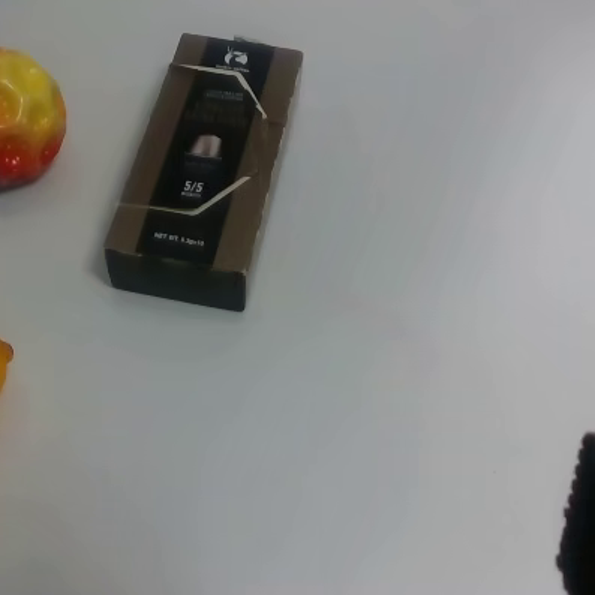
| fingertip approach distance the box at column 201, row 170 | 339 millimeters |
